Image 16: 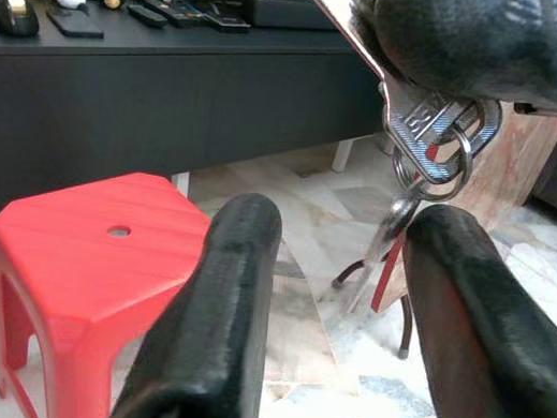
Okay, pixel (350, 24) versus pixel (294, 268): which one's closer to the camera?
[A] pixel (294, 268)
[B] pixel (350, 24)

[B] pixel (350, 24)

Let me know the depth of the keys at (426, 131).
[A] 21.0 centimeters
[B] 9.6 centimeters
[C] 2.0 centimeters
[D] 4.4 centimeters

[B] 9.6 centimeters

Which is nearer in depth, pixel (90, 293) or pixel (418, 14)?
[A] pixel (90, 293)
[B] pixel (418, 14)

[B] pixel (418, 14)

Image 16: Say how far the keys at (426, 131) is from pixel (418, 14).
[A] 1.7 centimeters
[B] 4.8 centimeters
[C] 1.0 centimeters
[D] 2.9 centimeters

[D] 2.9 centimeters

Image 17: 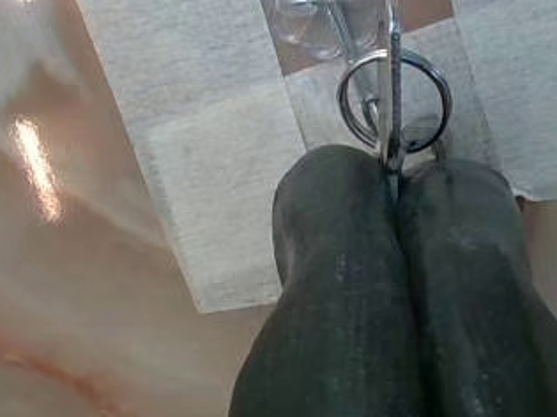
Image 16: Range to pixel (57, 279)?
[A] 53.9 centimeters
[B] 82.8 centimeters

[A] 53.9 centimeters

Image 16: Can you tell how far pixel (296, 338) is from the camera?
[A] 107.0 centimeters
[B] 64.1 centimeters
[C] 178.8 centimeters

[A] 107.0 centimeters

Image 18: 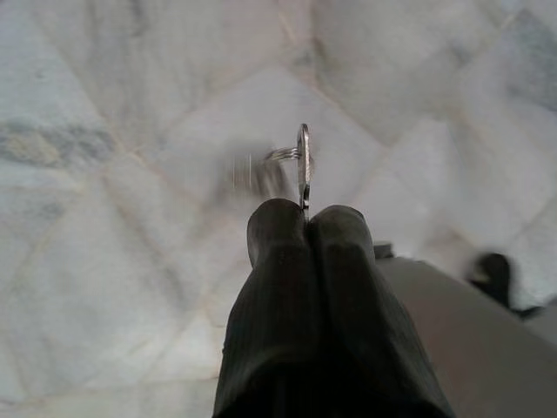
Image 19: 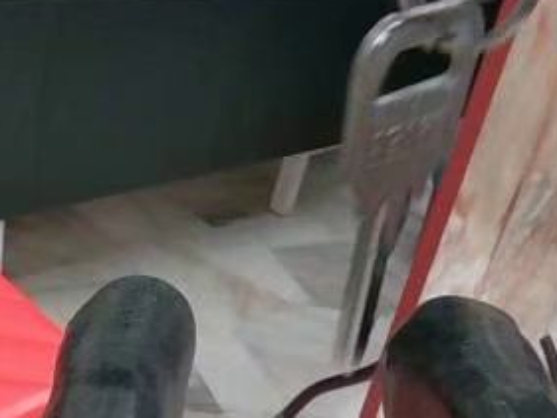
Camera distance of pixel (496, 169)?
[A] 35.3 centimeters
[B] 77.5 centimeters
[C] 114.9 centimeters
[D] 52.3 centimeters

[B] 77.5 centimeters

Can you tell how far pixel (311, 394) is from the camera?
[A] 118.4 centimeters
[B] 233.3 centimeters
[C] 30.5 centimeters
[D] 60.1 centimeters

[A] 118.4 centimeters

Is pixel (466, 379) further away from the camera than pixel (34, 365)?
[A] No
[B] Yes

[A] No

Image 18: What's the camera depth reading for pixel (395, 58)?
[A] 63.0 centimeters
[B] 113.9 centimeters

[A] 63.0 centimeters

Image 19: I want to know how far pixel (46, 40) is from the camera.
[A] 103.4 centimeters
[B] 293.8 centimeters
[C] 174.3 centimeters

[A] 103.4 centimeters

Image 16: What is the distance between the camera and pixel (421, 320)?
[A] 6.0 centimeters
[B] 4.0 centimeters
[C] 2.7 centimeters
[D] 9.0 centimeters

[D] 9.0 centimeters

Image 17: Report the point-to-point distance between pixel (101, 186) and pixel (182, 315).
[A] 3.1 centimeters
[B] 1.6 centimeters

[A] 3.1 centimeters

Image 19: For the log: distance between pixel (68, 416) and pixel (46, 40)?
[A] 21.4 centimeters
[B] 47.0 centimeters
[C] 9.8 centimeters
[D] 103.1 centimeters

[D] 103.1 centimeters

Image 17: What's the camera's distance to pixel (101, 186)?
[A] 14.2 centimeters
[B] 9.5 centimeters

[A] 14.2 centimeters

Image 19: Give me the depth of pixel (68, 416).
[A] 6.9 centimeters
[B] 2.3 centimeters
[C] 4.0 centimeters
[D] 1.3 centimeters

[A] 6.9 centimeters

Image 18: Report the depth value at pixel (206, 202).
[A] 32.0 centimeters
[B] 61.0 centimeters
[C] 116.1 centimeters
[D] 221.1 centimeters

[B] 61.0 centimeters

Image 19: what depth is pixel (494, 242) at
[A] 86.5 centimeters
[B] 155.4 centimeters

[A] 86.5 centimeters

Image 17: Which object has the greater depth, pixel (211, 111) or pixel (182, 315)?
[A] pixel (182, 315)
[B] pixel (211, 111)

[A] pixel (182, 315)

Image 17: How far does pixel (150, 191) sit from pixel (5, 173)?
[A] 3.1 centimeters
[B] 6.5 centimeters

[A] 3.1 centimeters

